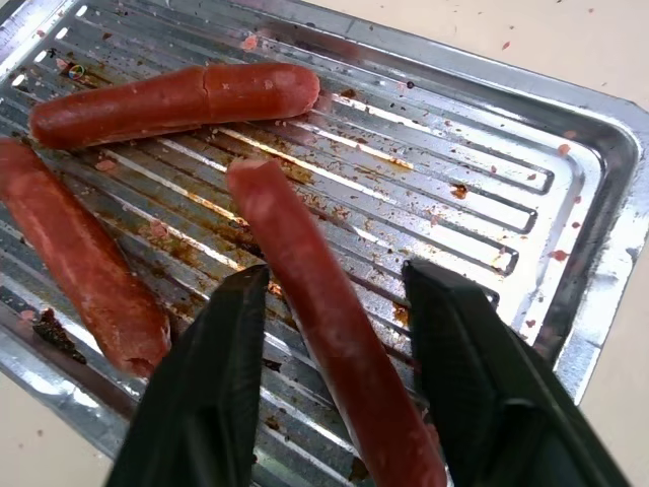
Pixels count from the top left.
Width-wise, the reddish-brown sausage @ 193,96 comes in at 2 centimeters.
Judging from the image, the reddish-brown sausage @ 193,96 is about 9 centimeters long.
